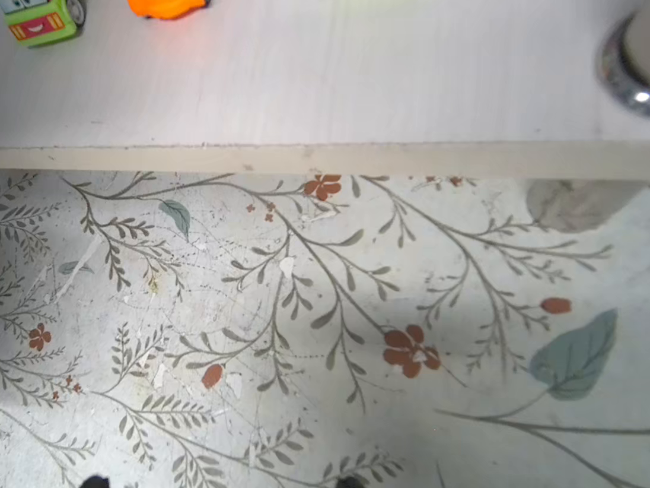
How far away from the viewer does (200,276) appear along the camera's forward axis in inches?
7.11

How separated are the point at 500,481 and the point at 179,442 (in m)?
0.12

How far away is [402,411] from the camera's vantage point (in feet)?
0.51

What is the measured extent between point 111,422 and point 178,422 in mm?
35

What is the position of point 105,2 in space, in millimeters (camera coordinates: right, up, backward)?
(-91, 95, -155)

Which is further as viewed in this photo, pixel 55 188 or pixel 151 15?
pixel 55 188

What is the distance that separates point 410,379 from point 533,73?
97 mm

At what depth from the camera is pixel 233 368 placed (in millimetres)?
165

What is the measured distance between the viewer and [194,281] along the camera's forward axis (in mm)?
180

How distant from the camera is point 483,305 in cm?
16.4

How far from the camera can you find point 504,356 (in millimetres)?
158

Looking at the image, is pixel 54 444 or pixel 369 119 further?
pixel 54 444

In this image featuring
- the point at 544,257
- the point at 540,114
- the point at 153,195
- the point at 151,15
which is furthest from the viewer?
the point at 153,195

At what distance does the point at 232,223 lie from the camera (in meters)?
0.19

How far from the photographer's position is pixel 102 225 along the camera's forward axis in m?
0.20

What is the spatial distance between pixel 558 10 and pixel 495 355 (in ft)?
0.32

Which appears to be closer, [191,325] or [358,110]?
[358,110]

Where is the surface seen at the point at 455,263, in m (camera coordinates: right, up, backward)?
(0.047, -0.008, -0.170)

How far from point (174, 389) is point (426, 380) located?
10.2 centimetres

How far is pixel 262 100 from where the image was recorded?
127mm

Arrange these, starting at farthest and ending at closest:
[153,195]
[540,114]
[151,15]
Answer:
[153,195]
[151,15]
[540,114]

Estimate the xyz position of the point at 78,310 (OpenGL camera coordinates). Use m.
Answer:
(-0.127, -0.032, -0.182)

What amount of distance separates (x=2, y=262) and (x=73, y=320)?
0.227 ft
